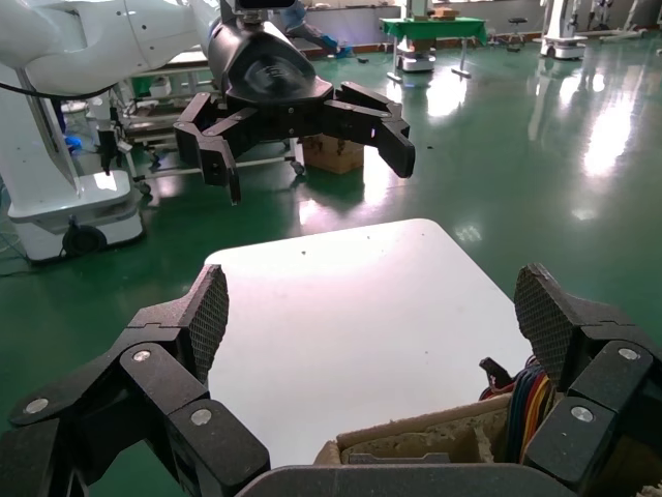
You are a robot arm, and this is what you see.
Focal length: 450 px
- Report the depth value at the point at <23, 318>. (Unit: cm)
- approx. 188.2 cm
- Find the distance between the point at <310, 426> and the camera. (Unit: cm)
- approx. 65.3 cm
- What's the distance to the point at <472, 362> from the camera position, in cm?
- approx. 74.1 cm
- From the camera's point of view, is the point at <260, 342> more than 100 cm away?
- nope
